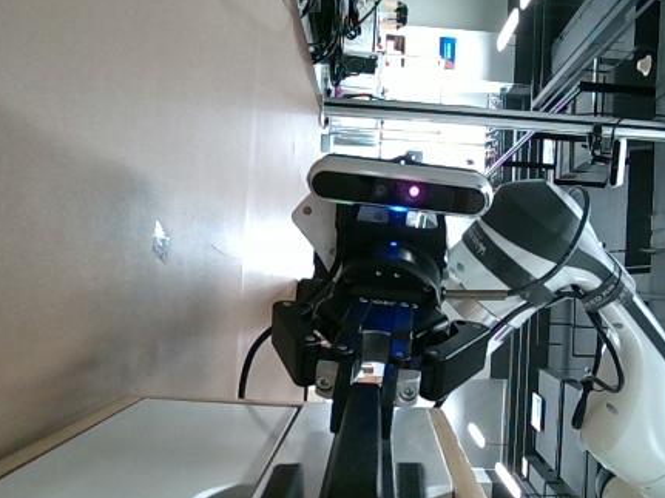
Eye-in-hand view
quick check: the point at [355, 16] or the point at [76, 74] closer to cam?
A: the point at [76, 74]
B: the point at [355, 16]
A

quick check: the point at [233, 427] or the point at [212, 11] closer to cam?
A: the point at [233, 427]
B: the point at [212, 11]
A

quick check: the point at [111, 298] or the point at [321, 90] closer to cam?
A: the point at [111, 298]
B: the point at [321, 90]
A

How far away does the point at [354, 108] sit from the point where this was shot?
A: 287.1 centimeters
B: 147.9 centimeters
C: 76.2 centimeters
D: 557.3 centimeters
B

